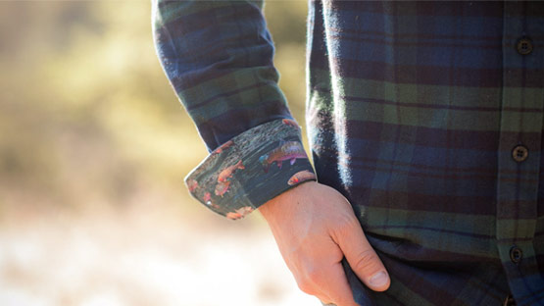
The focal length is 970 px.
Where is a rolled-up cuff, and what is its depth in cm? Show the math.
Position in the image: (251, 170)
Endpoints: (194, 197), (301, 144)
Apparent size = sqrt((301 - 194)^2 + (197 - 144)^2) = 119 px
Physical size: about 10.3 cm
Distance = focal length * physical size / apparent size = 970 * 10.3 / 119 = 84.0 cm
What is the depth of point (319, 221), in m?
0.795
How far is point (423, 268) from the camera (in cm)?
79.0
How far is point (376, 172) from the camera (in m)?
0.792
